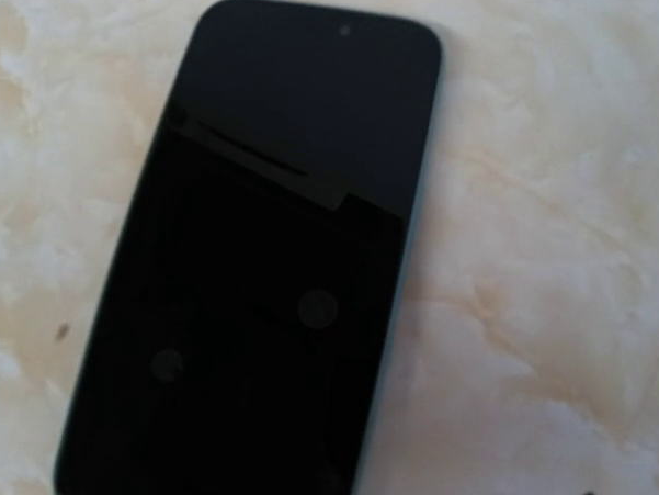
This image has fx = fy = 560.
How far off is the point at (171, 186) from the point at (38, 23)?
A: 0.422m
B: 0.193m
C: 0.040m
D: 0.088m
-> D: 0.088m
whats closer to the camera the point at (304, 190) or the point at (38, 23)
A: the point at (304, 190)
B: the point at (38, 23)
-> A: the point at (304, 190)
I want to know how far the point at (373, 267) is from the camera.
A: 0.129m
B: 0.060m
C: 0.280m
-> A: 0.129m
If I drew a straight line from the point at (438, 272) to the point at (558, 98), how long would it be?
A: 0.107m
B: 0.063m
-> B: 0.063m
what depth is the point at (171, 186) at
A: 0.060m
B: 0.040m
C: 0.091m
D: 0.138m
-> D: 0.138m
